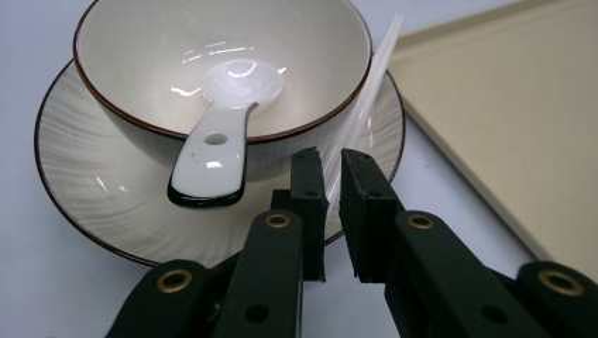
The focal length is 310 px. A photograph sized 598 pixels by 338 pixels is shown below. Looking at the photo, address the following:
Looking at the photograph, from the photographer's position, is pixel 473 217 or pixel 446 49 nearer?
pixel 473 217

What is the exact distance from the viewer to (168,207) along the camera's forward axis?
0.148 meters

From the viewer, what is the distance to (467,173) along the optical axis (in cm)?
17.4

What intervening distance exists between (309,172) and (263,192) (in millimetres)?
75

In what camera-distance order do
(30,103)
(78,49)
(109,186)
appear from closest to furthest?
(78,49) → (109,186) → (30,103)

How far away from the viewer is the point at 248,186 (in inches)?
6.35

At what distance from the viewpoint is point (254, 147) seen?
0.319ft

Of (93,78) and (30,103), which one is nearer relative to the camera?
(93,78)

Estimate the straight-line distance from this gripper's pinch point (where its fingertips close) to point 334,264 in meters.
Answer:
0.059

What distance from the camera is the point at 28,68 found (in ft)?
0.667

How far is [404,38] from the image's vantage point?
0.227 metres

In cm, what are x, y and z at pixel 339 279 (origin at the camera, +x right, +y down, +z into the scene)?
(1.9, 5.3, 14.6)

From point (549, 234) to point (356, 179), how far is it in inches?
5.71

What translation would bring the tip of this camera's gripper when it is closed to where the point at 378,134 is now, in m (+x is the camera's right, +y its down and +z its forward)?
(0.034, -0.021, 0.058)

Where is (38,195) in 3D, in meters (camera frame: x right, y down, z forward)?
(-0.135, 0.014, 0.158)

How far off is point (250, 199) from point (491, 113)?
17.2 centimetres

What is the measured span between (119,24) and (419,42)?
0.203 metres

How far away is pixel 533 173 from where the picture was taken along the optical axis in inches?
7.21

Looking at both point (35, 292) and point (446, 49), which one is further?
point (446, 49)

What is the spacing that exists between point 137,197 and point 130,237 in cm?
2.8

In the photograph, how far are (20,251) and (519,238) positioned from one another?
24.7 cm

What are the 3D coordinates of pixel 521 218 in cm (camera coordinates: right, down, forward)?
(12.2, 2.7, 16.7)

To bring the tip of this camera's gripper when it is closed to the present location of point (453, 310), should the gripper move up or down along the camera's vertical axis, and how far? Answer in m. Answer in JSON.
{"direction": "down", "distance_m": 0.020}

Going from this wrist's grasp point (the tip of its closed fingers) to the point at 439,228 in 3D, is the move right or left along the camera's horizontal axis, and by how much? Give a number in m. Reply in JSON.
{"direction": "right", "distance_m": 0.021}

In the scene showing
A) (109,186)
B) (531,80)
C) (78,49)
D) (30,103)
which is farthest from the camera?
(531,80)

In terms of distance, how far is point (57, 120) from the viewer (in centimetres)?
14.7

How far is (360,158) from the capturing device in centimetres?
9.6
